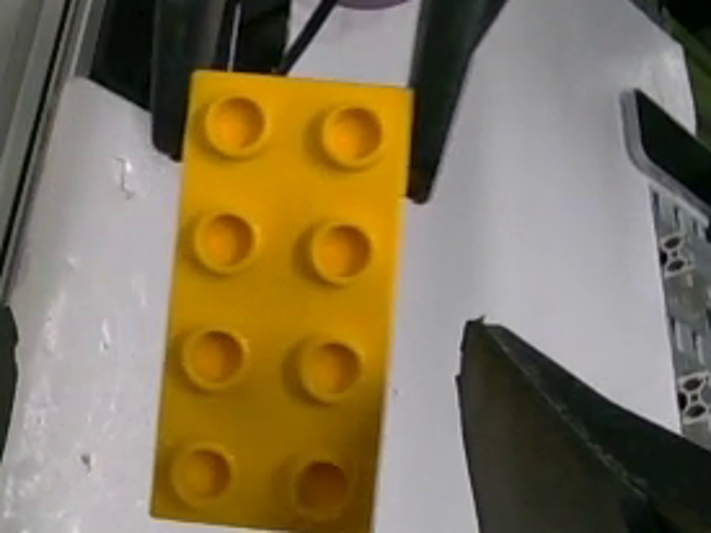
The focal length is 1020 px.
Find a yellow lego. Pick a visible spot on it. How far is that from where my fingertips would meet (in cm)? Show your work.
Where the fingertips would meet: pixel (230, 340), depth ≈ 14.9 cm
Yellow lego: pixel (298, 164), depth ≈ 14.2 cm
Ahead = object depth - fingertip depth = 14.2 - 14.9 = -0.7 cm
Right of the fingertips ≈ 1.0 cm
Down from the fingertips ≈ -2.5 cm
Straight-line distance = √(ahead² + right² + down²) = √((-0.7)² + 1.0² + (-2.5)²) = 2.8 cm
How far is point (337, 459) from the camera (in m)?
0.139
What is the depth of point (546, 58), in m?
0.797
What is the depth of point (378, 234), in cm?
14.1
